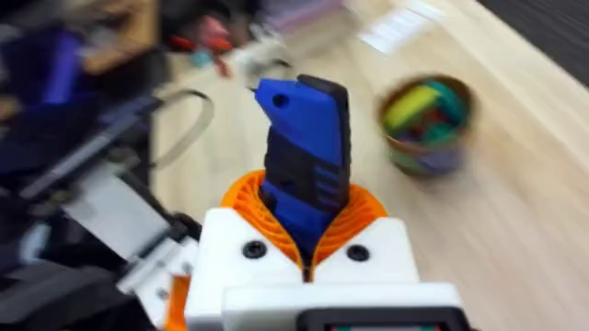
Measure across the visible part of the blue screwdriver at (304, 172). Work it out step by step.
Real size ≈ 4.2 cm
Edge pixels: (265, 174), (349, 170)
Size in pixels = √((349 − 265)² + (174 − 170)²) = 84 px
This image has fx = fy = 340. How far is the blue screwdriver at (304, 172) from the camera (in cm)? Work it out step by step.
Depth = focal length × real size ÷ size in pixels = 340 × 4.2 ÷ 84 = 17.0 cm
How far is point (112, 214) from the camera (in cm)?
35.4
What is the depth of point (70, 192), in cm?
32.9
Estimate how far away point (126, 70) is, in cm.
128.9
